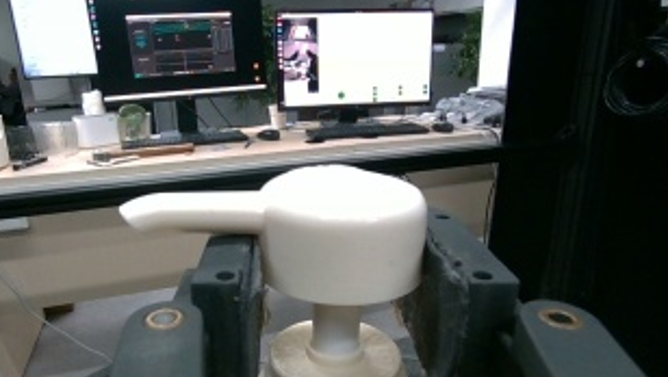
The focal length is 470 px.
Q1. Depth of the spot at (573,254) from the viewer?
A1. 130.9 centimetres

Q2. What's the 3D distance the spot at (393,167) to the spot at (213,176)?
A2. 40.9 centimetres

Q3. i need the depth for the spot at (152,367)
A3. 5.8 centimetres

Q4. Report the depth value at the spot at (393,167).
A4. 108.9 centimetres

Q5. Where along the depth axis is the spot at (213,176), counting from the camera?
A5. 93.3 centimetres

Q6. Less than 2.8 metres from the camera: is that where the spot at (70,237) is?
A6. Yes

